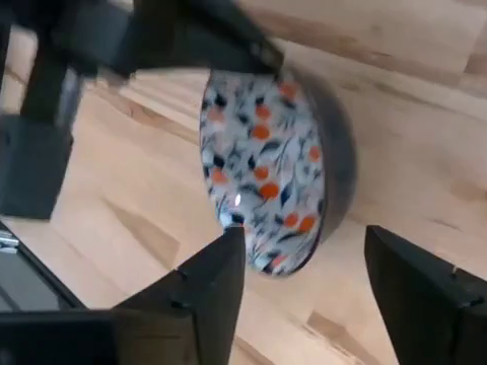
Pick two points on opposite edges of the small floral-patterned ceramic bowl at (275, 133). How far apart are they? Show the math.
Real size ~ 10.2 cm
Opposite edges: (205, 174), (355, 170)
Size in the image = sqrt((355 - 205)**2 + (174 - 170)**2) = 150 px
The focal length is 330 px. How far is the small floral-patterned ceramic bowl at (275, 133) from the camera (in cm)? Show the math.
Depth = focal length * real size / size in the image = 330 * 10.2 / 150 = 22.4 cm
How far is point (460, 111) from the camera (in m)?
0.18
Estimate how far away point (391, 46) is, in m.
0.20
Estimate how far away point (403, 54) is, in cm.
19.8
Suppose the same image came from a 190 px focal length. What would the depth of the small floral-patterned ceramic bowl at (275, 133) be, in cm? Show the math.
Depth = focal length * real size / size in the image = 190 * 10.2 / 150 = 12.9 cm
